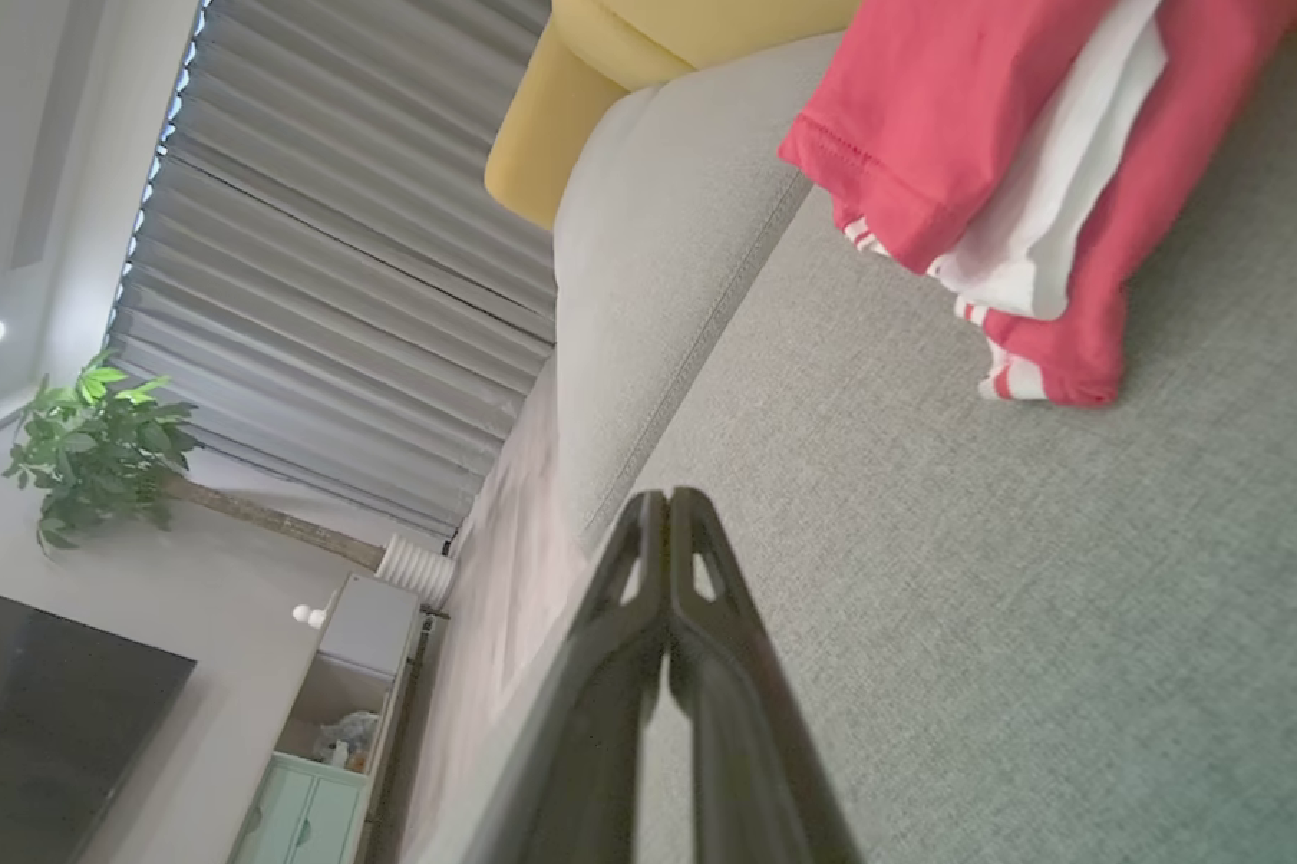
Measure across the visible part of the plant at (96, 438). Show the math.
Actual size ~ 62.8 cm
Edges: (68, 383), (137, 517)
Size in pixels = sqrt((137 - 68)**2 + (517 - 383)**2) = 151 px
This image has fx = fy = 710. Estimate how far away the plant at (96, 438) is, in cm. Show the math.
Distance from the camera = focal length * actual size / size in pixels = 710 * 62.8 / 151 = 295.3 cm
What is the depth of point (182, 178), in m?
3.187
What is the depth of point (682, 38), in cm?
119.2
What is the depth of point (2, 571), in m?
2.548
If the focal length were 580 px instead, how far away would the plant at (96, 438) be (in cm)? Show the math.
Distance from the camera = focal length * actual size / size in pixels = 580 * 62.8 / 151 = 241.2 cm
